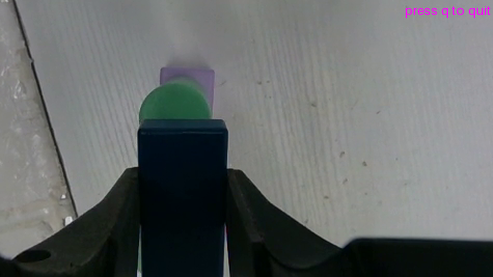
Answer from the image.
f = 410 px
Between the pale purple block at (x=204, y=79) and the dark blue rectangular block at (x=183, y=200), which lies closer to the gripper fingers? the dark blue rectangular block
